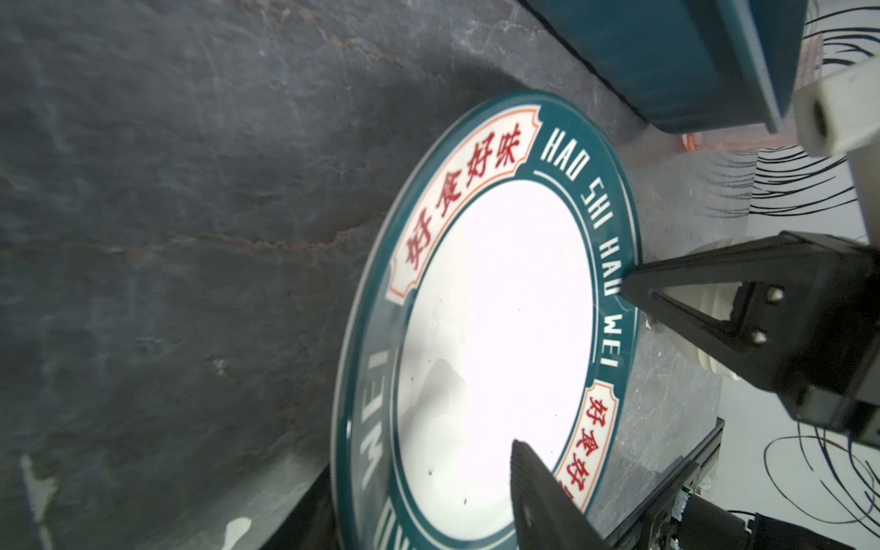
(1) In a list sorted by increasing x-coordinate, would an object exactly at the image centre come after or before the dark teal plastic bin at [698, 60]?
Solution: before
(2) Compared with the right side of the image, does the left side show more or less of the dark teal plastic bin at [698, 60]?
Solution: less
